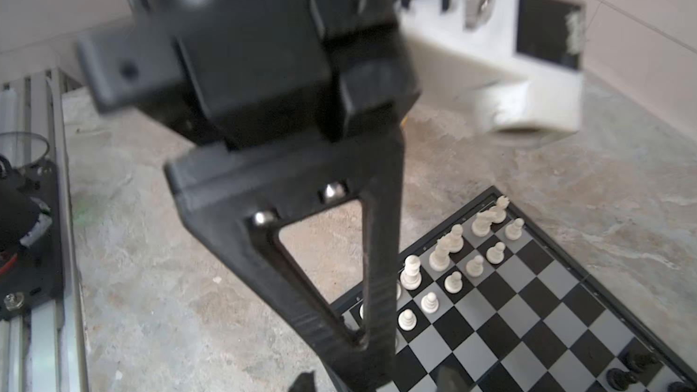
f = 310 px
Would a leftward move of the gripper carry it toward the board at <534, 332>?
no
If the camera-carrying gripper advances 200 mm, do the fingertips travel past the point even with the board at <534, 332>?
yes
